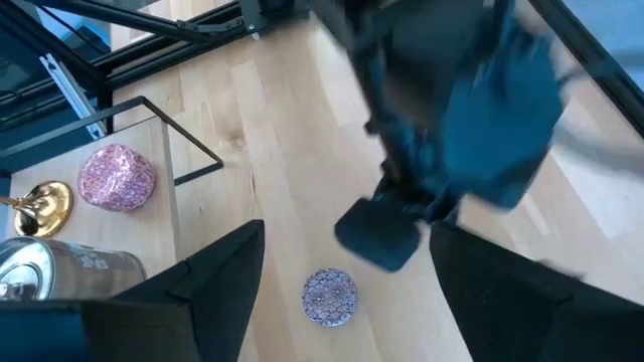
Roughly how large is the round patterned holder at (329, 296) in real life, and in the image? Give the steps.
Actual size ≈ 6.1 cm
Edges: (330, 268), (330, 326)
Size in the image = 326 − 268 = 58 px
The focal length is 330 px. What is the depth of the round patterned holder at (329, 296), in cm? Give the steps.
Depth = focal length × actual size ÷ size in the image = 330 × 6.1 ÷ 58 = 34.7 cm
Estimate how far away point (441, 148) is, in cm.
14.9
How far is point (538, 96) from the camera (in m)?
0.144
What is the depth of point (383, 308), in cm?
38.4
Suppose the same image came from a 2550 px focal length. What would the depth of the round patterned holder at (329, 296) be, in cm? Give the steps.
Depth = focal length × actual size ÷ size in the image = 2550 × 6.1 ÷ 58 = 268.2 cm
